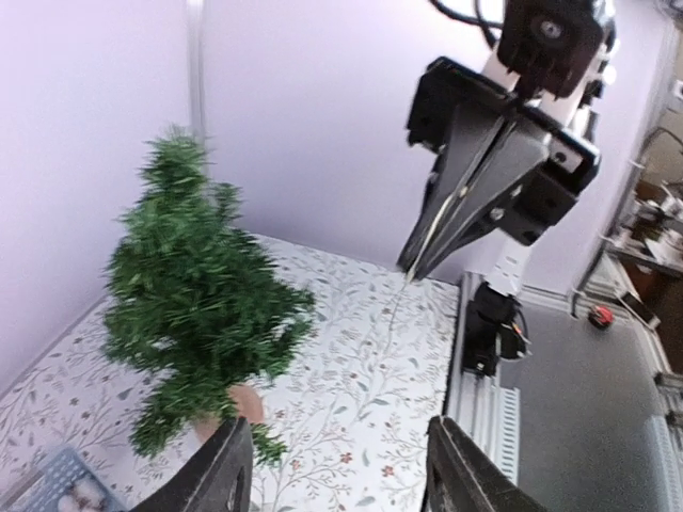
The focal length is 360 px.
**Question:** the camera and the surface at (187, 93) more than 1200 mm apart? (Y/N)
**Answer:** N

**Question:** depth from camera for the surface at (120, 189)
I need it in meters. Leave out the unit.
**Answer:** 0.691

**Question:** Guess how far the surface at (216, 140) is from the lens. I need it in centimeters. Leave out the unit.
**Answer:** 89.4

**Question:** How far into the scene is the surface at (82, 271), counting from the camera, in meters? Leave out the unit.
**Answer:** 0.630

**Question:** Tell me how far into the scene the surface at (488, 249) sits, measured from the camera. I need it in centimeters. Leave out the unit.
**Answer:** 81.7

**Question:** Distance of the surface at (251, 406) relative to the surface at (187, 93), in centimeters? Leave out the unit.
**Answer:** 75.2

